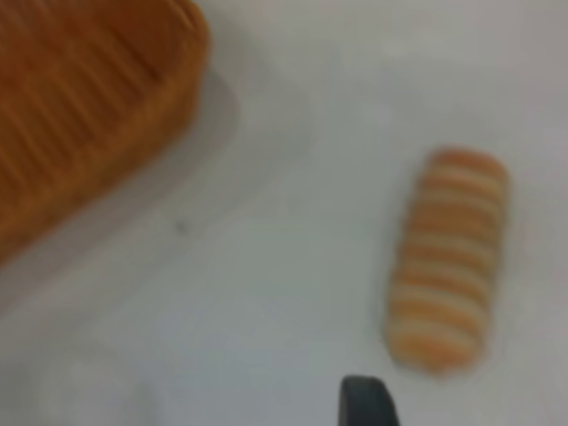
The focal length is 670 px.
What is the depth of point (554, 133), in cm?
46.3
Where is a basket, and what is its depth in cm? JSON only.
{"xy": [30, 131], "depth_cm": 52.0}
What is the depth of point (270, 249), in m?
0.465
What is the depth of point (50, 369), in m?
0.461
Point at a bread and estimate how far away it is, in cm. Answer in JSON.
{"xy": [447, 277], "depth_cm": 39.5}
